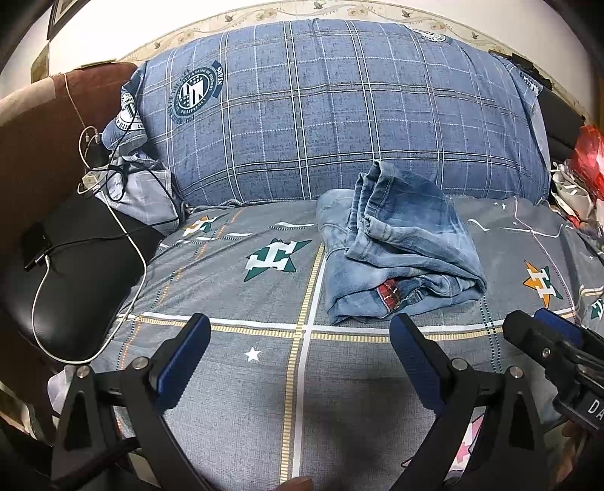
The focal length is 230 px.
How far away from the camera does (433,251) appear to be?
213 millimetres

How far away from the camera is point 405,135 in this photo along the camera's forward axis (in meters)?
0.417

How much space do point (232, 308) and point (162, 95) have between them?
54.5cm

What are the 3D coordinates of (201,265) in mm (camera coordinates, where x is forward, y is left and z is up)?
(324, 148, -23)

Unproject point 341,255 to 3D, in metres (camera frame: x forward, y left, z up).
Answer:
(0.234, -0.042, -0.005)

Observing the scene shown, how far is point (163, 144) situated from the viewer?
0.445m

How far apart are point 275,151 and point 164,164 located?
0.895 ft

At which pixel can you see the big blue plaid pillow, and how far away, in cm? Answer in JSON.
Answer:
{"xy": [340, 125], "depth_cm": 42.3}

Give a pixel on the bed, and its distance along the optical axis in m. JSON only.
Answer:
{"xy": [227, 378], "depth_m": 0.191}

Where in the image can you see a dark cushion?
(76, 272)

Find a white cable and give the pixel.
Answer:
(124, 230)

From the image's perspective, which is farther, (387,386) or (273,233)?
(273,233)

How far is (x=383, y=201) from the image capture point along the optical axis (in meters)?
0.259

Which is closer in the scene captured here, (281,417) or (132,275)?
(281,417)

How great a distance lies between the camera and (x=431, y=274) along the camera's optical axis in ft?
0.714

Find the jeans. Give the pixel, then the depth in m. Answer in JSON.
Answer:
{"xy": [400, 261], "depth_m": 0.207}

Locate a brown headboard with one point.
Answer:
[38, 144]

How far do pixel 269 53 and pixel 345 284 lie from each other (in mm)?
505

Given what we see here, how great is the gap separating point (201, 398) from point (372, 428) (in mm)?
157

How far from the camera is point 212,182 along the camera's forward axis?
0.476 metres

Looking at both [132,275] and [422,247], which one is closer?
[422,247]

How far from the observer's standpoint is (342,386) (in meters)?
0.179

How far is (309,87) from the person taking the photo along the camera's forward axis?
0.397 metres
